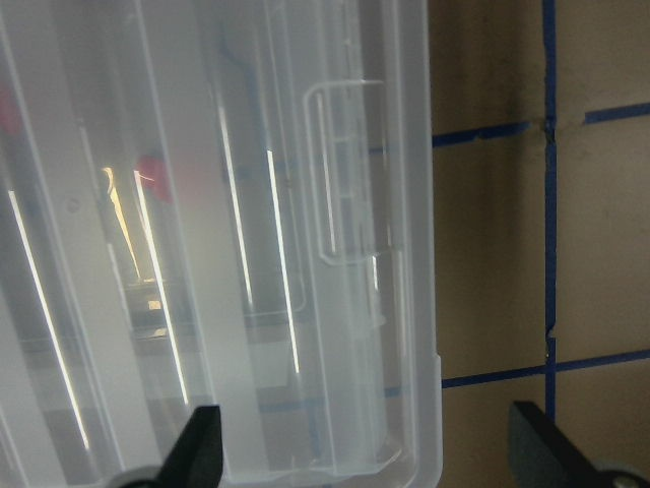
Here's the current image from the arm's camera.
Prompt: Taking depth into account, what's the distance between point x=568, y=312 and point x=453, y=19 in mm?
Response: 286 mm or so.

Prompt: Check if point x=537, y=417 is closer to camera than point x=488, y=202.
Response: Yes

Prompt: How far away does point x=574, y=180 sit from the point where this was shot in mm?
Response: About 410 mm from the camera.

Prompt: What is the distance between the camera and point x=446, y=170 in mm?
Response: The camera is 404 mm from point x=446, y=170.

